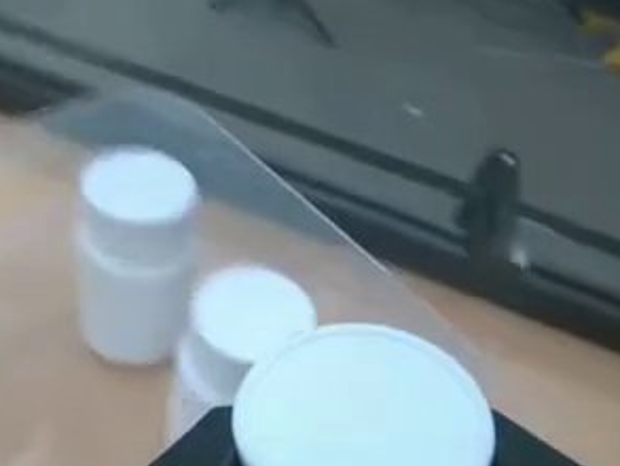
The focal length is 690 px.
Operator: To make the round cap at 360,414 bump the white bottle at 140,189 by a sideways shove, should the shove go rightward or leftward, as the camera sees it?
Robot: leftward
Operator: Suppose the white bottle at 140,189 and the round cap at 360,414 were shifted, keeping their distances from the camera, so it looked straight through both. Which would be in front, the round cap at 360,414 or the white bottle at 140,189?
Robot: the round cap
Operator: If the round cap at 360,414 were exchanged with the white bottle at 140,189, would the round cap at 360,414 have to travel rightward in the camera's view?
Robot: no
